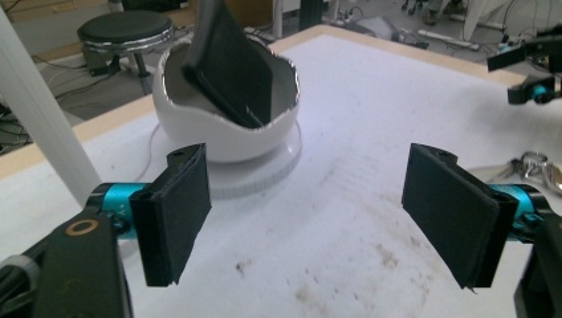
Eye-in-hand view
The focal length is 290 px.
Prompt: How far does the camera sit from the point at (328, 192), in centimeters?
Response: 27.8 cm

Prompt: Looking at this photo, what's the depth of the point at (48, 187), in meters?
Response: 0.277 m

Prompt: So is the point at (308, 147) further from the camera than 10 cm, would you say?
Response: yes

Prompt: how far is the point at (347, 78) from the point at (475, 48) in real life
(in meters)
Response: 2.346 m

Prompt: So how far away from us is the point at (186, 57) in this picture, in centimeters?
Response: 19.9 cm

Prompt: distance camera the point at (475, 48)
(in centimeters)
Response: 220.5 cm

